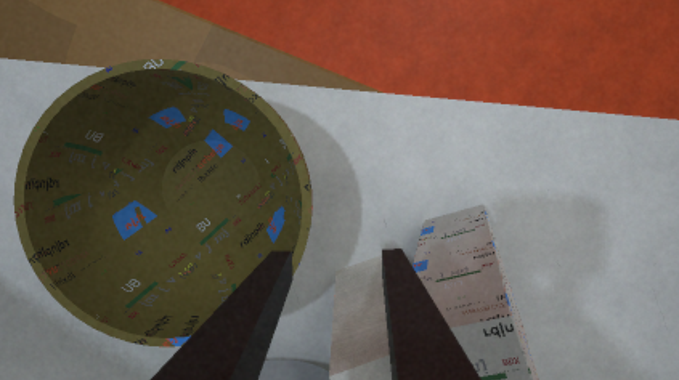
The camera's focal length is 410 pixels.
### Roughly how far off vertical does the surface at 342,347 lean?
0 deg

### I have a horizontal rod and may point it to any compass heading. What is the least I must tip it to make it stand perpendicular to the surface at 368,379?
90 deg

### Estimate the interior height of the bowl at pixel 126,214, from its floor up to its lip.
66 mm

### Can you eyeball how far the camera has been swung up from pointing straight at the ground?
8 deg

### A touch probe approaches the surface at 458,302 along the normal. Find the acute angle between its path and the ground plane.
0 deg

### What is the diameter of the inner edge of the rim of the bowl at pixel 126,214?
125 mm

